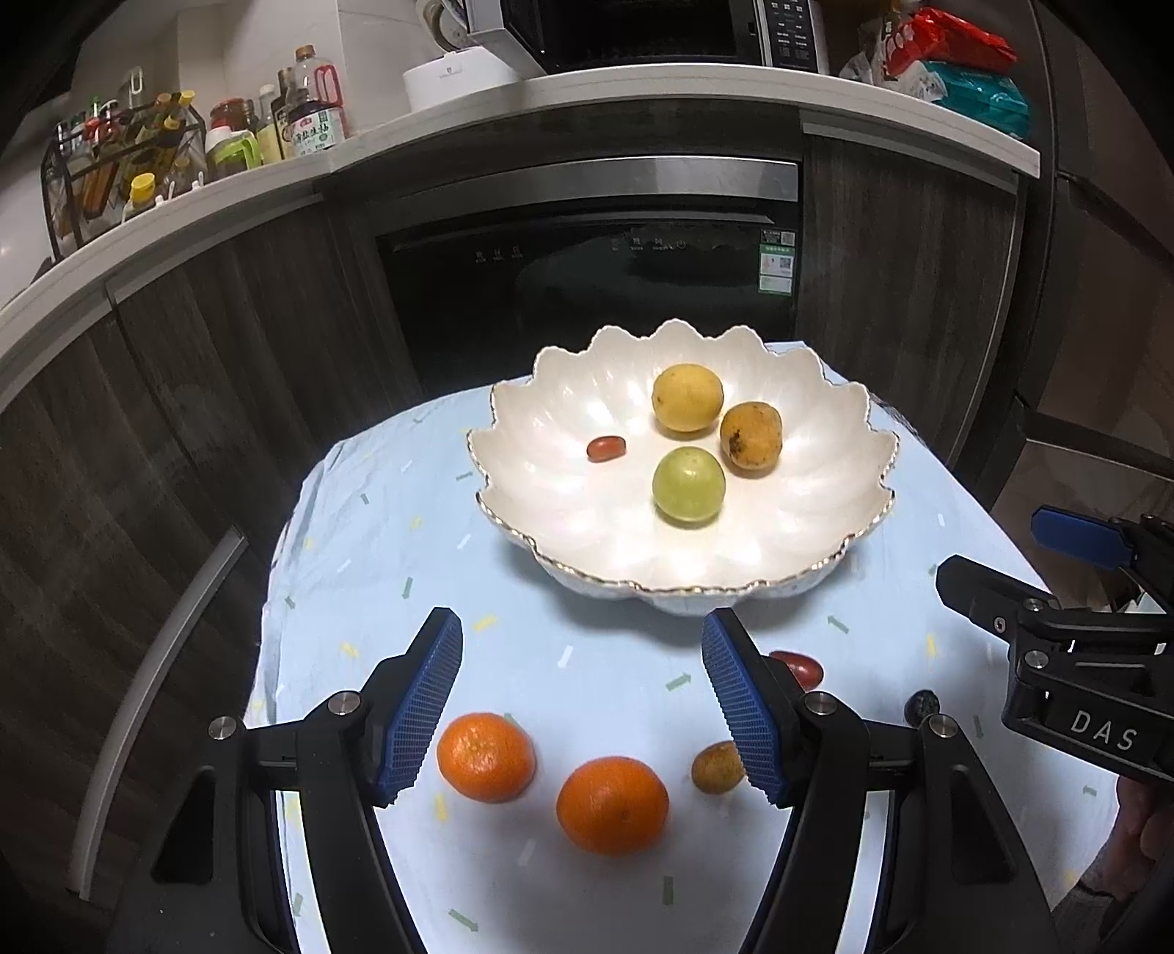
Q1. After mirroring the image left-to-right, which would appear higher, the small tan fruit near (717, 767) or the brown fruit near (750, 435)?
A1. the brown fruit

Q2. If the only one of the small tan fruit near (717, 767) and the yellow fruit near (688, 397) left unmoved is the one nearest the lens, is the yellow fruit near (688, 397) left unmoved?
A2. no

